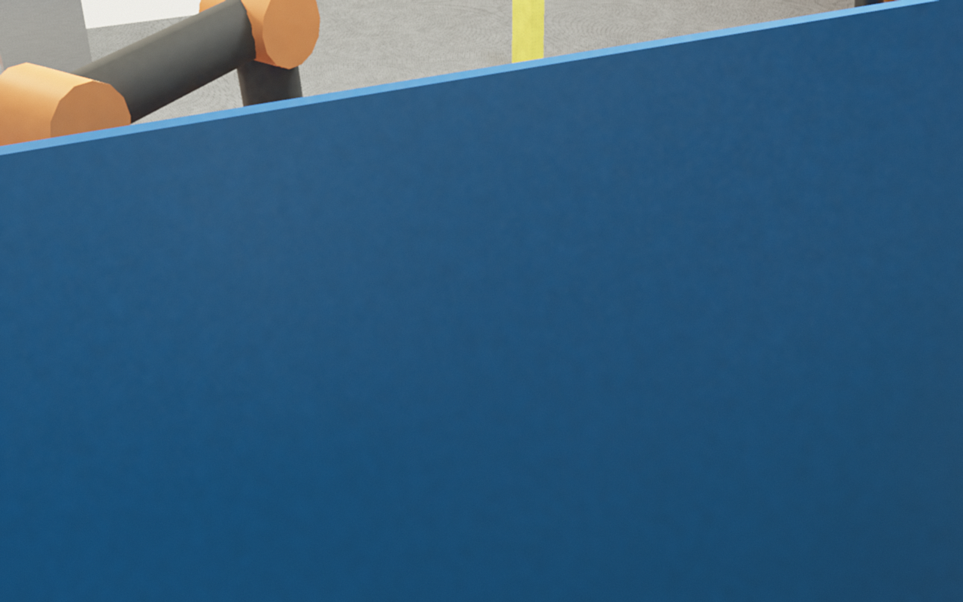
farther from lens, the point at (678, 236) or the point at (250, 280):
the point at (678, 236)
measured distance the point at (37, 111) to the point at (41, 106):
6 mm
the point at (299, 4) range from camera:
1364 mm
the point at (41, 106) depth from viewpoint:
1133 mm
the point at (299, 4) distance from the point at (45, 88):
341 mm
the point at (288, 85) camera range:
1409 mm
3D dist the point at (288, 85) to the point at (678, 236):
516 mm
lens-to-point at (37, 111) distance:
1133 mm
